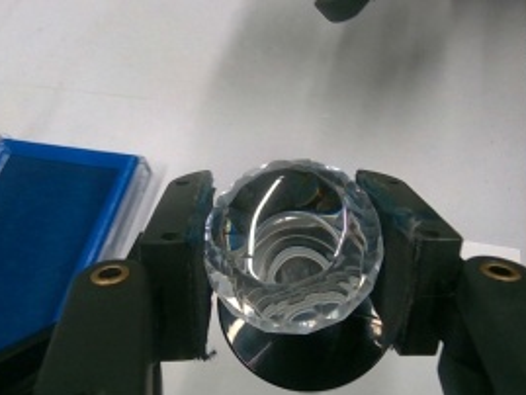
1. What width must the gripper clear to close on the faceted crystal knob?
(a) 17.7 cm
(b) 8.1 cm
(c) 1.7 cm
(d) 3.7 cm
d
